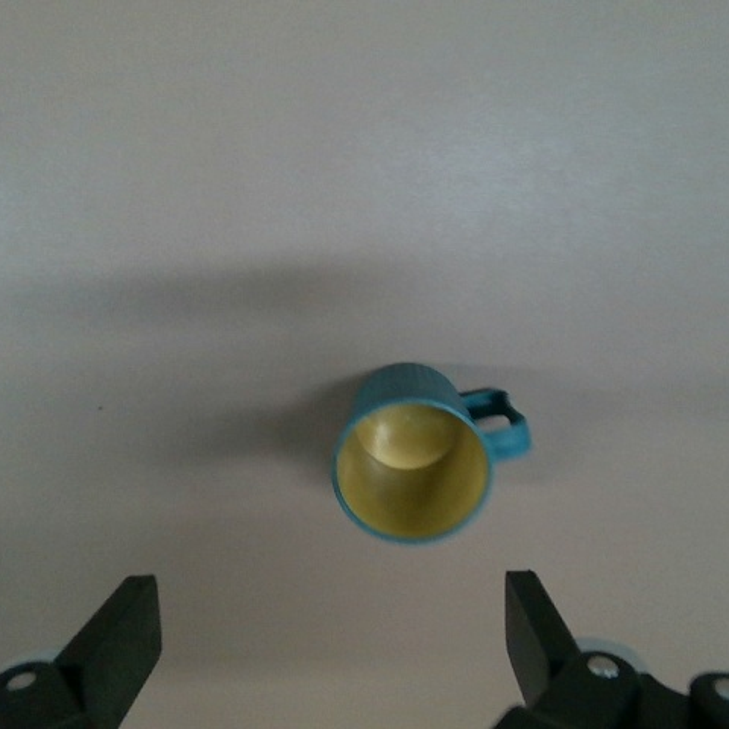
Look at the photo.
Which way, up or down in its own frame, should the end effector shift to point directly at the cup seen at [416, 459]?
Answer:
down
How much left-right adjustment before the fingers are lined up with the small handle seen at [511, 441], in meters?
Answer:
right by 0.089 m
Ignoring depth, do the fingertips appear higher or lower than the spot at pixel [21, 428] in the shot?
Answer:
lower
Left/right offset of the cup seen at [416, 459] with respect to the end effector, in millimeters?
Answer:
right by 42 mm
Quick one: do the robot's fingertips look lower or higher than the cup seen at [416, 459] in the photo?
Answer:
lower
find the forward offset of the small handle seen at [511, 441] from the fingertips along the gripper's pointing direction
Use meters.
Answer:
0.168 m
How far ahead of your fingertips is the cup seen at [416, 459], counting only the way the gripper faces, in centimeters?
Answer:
23.1 cm
